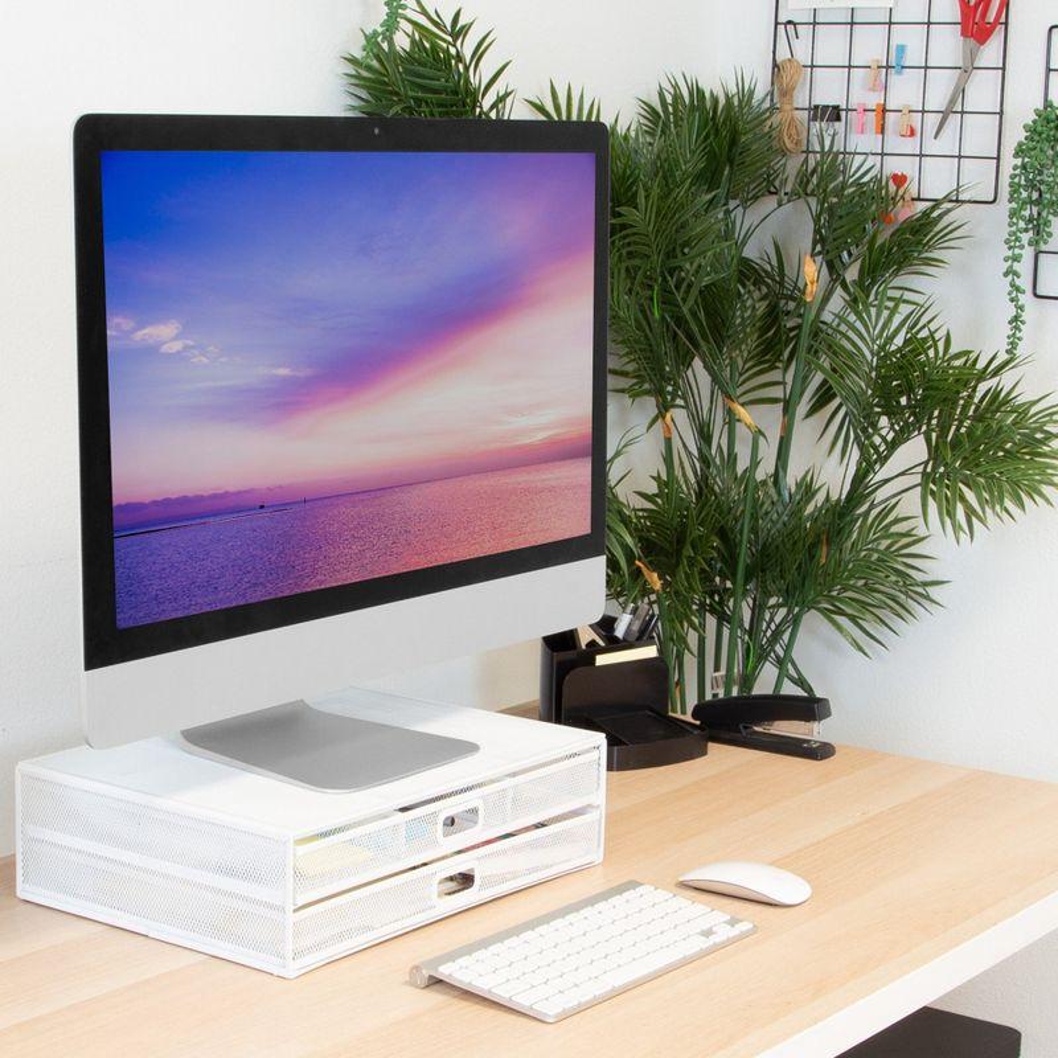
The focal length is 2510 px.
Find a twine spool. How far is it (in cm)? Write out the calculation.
Pixel: (786, 106)
Edge pixels: (787, 58), (790, 154)
Size in the image = √((790 − 787)² + (154 − 58)²) = 96 px
Real size ≈ 10.7 cm
Distance from the camera = focal length × real size / size in the image = 2510 × 10.7 / 96 = 279.8 cm
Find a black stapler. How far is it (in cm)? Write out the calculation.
Pixel: (761, 712)
Edge pixels: (691, 713), (832, 745)
Size in the image = √((832 − 691)² + (745 − 713)²) = 145 px
Real size ≈ 14.3 cm
Distance from the camera = focal length × real size / size in the image = 2510 × 14.3 / 145 = 247.5 cm
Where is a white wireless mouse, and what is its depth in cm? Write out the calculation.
Pixel: (750, 882)
Edge pixels: (684, 874), (811, 890)
Size in the image = √((811 − 684)² + (890 − 874)²) = 128 px
Real size ≈ 10.5 cm
Distance from the camera = focal length × real size / size in the image = 2510 × 10.5 / 128 = 205.9 cm
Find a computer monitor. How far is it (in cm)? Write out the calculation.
Pixel: (328, 417)
Edge pixels: (244, 755), (407, 121)
Size in the image = √((407 − 244)² + (755 − 121)²) = 655 px
Real size ≈ 52.7 cm
Distance from the camera = focal length × real size / size in the image = 2510 × 52.7 / 655 = 201.9 cm
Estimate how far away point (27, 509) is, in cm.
220.5
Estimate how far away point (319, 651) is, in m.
2.031
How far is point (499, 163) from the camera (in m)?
2.143
